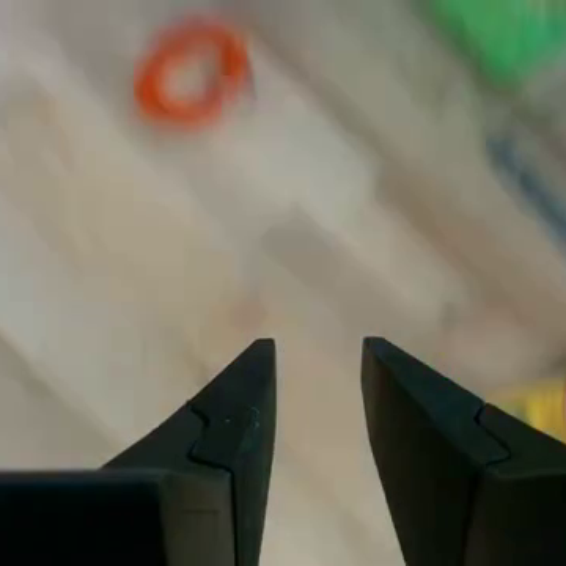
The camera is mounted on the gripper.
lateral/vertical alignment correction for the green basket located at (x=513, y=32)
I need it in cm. 10.9 right, 8.4 up
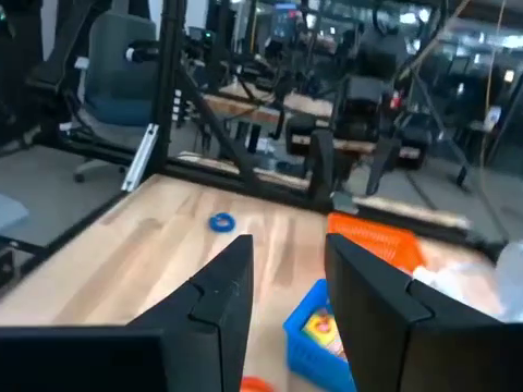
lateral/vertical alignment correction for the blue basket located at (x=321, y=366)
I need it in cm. 4.6 right, 22.4 down
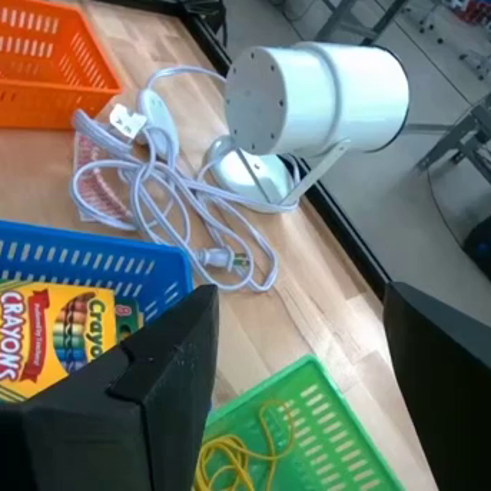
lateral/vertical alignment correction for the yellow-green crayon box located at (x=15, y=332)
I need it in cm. 14.6 left, 8.2 down
